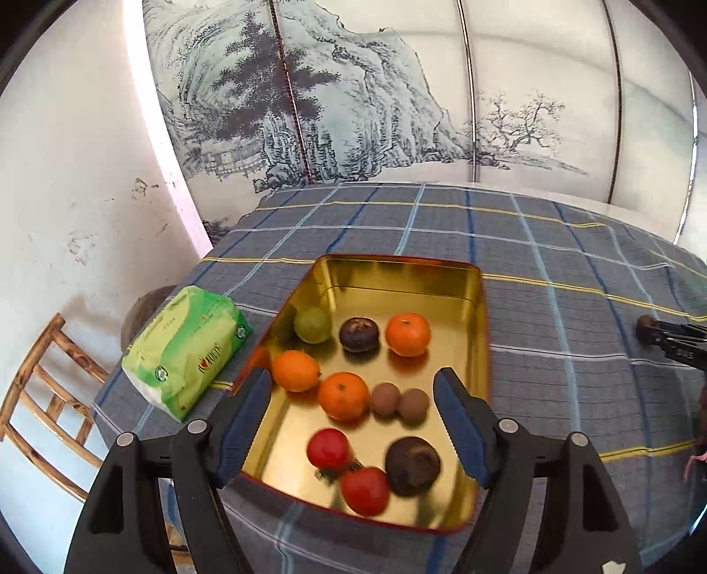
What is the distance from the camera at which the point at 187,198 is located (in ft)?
2.818

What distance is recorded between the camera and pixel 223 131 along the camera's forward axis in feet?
2.216

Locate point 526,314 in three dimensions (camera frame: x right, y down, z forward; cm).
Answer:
(19.2, 1.5, 25.6)

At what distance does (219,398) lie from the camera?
0.222m

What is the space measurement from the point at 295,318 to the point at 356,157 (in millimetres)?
627

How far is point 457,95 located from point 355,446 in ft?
2.602

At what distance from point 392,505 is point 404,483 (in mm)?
32

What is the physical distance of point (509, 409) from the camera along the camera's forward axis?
7.25 inches

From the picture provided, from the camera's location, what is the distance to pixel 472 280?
0.259 metres

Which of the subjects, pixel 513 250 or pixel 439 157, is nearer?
pixel 513 250

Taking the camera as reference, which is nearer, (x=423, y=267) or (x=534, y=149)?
(x=423, y=267)

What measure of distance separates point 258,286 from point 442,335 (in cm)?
24.7

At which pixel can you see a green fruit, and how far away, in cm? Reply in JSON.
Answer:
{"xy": [313, 325], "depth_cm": 25.0}

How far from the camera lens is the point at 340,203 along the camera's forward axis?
0.547m

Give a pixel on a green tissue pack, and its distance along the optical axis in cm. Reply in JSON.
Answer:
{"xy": [186, 349], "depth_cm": 21.9}

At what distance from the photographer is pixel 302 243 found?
17.17 inches

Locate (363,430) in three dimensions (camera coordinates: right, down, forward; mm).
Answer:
(9, 102, 198)

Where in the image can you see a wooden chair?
(57, 427)

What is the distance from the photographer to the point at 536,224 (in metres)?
0.396
